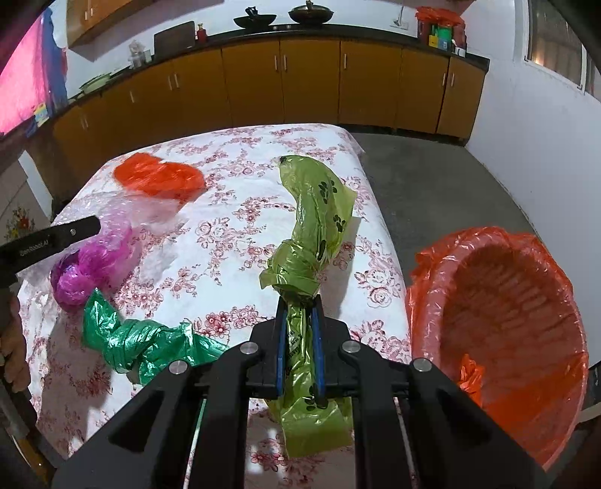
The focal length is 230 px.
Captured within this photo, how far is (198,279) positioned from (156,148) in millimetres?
363

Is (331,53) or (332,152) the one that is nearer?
(332,152)

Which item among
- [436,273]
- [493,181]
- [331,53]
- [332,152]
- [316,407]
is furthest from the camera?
[493,181]

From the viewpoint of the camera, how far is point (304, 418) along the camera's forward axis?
0.071 m

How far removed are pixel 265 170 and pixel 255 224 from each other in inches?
3.80

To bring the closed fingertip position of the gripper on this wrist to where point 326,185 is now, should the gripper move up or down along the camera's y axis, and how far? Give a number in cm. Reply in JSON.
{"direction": "up", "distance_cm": 7.2}

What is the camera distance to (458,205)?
3.292 ft

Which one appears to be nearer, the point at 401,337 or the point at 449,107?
the point at 401,337

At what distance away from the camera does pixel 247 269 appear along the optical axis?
0.183m

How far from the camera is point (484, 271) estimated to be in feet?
0.691

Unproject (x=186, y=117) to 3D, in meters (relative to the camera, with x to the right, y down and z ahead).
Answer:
(-0.825, -0.928, 1.362)

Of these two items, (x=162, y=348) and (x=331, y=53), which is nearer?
(x=162, y=348)

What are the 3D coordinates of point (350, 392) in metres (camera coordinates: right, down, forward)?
(0.016, 0.047, 0.062)

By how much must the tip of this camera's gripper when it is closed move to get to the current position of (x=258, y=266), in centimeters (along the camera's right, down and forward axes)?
(-3.4, -1.9, 5.5)

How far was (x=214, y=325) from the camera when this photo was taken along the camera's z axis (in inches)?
5.94

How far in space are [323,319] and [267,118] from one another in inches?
64.53

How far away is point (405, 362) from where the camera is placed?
0.417 ft

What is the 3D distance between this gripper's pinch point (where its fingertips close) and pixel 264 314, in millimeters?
40

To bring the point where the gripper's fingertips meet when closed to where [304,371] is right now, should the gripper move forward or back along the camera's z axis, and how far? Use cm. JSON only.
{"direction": "back", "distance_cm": 4.6}

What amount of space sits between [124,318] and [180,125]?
1.743 m

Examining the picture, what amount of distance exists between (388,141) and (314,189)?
63.99 inches

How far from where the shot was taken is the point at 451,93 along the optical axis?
1.155 meters

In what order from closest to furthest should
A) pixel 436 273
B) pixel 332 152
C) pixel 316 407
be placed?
pixel 316 407 → pixel 436 273 → pixel 332 152

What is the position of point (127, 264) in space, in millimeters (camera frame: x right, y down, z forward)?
(-175, 20, 187)

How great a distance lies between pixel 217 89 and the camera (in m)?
1.239

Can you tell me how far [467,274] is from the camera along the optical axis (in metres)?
0.195

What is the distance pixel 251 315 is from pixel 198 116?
1.706 metres
